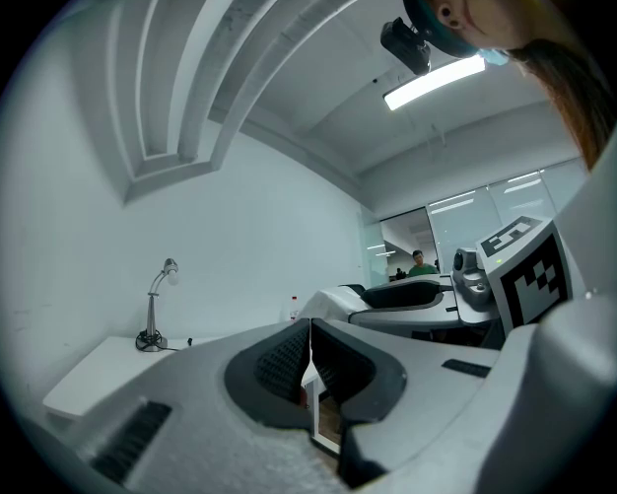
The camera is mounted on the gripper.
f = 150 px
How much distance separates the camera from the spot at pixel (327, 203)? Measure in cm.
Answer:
171.1 cm
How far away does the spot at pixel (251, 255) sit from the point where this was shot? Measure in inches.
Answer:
38.8 in
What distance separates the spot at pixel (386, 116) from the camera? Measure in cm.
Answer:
164.0 cm
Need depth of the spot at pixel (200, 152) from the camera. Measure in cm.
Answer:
83.7 cm
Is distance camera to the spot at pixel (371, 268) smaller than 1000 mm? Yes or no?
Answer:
No
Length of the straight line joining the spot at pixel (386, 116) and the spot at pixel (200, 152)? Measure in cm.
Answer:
245.7 cm
